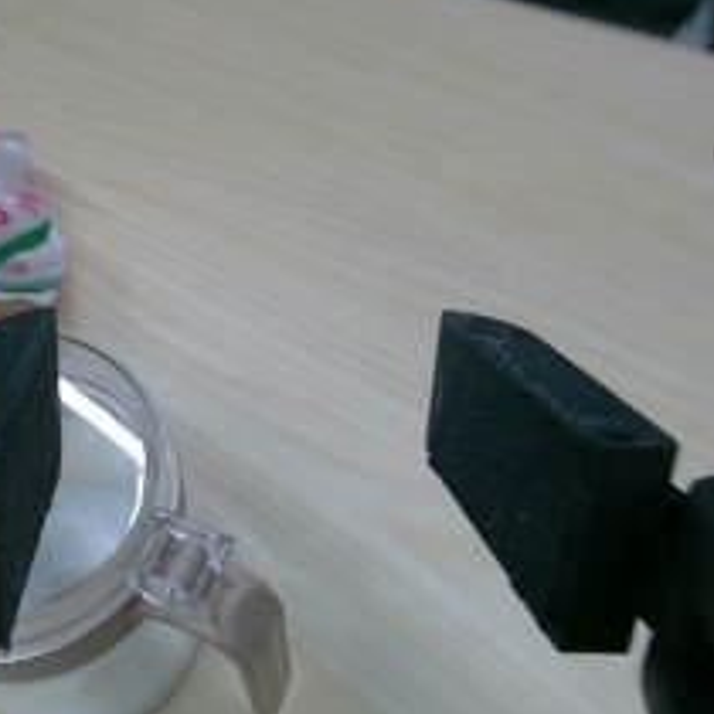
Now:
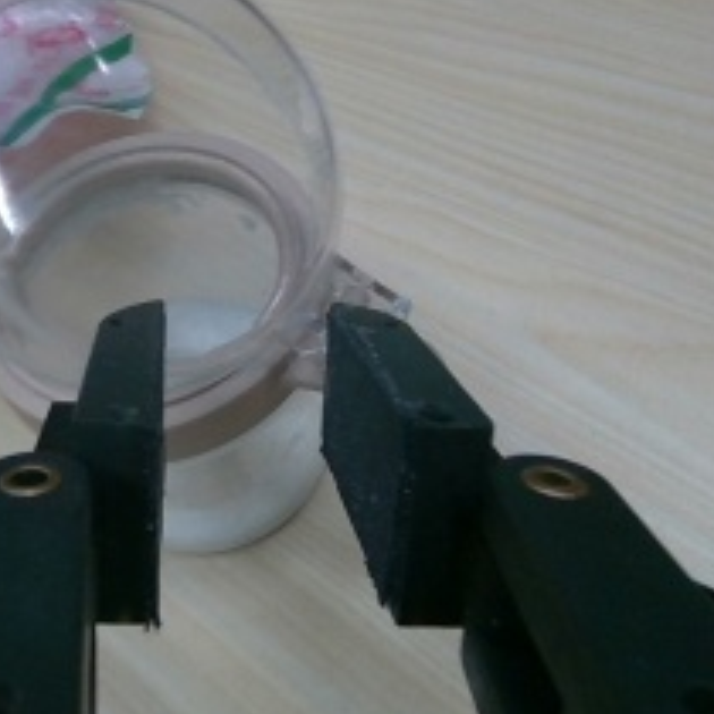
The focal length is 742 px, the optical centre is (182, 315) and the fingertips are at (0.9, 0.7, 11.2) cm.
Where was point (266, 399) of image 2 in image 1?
[121, 628]
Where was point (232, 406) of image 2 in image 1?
[89, 633]
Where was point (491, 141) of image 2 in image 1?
[368, 338]
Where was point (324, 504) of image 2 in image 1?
[193, 692]
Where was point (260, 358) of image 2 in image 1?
[114, 597]
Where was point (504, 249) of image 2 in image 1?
[372, 444]
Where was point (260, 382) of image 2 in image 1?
[114, 615]
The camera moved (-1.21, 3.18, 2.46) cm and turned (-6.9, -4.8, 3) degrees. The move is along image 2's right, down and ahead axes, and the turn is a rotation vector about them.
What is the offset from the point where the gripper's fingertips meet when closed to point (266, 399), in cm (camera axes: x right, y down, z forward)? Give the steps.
Same point in image 1: (121, 628)
Lens distortion: small
With the camera's turn undone = (121, 628) rotated by (6.9, 4.8, -3) degrees = (198, 528)
Parallax in y = 528 - 399 = 129 px
Pixels from centre = 528 - 315 = 213 px
Depth = (focal length · move down - pixels from centre · move ahead) / parallax = (742 · 3.18 - 213 · 2.46) / 129 = (2359.56 - 523.98) / 129 = 1835.58 / 129 = 14.2 cm
Right of the camera = (x - centre x) · depth / focal length = (266 - 182) · 14.2 / 742 = 1.6 cm
Down from the camera = (y - centre y) · depth / focal length = (399 - 315) · 14.2 / 742 = 1.6 cm
Offset = (right, down, depth) - fingertips = (1.6, 1.6, 14.2) - (0.9, 0.7, 11.2) = (0.7, 0.9, 3.0) cm
Is that point where the fingertips would close? no
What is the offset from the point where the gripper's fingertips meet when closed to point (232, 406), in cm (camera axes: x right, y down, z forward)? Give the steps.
Same point in image 1: (89, 633)
Lens distortion: small
With the camera's turn undone = (89, 633) rotated by (6.9, 4.8, -3) degrees = (168, 533)
Parallax in y = 533 - 406 = 127 px
Pixels from centre = 533 - 315 = 218 px
Depth = (focal length · move down - pixels from centre · move ahead) / parallax = (742 · 3.18 - 218 · 2.46) / 127 = (2359.56 - 536.28) / 127 = 1823.28 / 127 = 14.4 cm
Right of the camera = (x - centre x) · depth / focal length = (232 - 182) · 14.4 / 742 = 1.0 cm
Down from the camera = (y - centre y) · depth / focal length = (406 - 315) · 14.4 / 742 = 1.8 cm
Offset = (right, down, depth) - fingertips = (1.0, 1.8, 14.4) - (0.9, 0.7, 11.2) = (0.1, 1.1, 3.2) cm
Is that point where the fingertips would close? no
